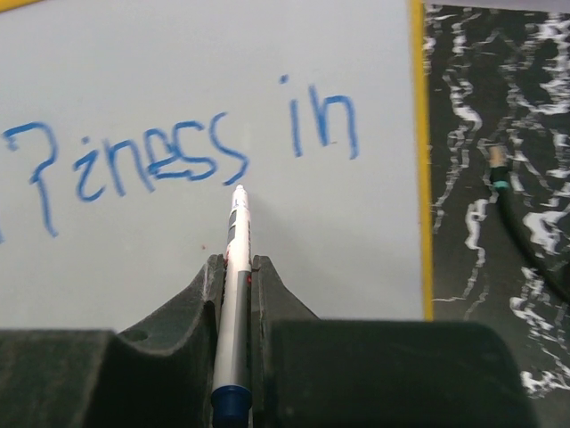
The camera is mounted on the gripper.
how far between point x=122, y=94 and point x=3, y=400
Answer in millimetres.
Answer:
Somewhere around 190 mm.
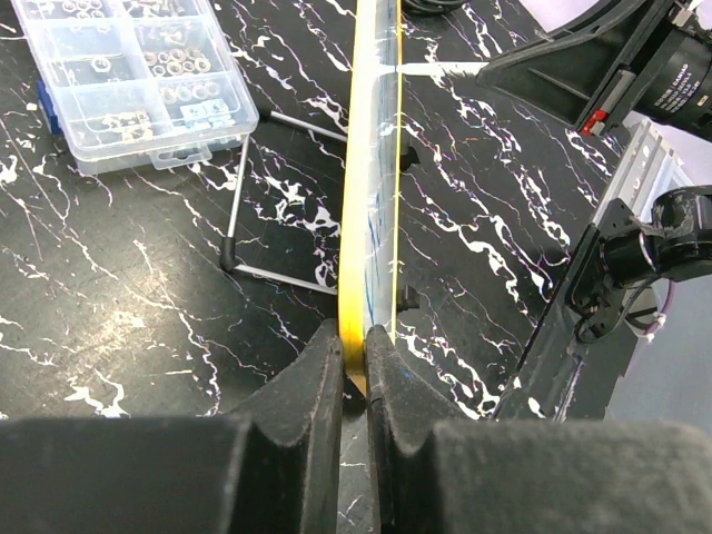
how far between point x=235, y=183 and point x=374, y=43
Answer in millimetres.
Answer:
Somewhere around 257 mm.
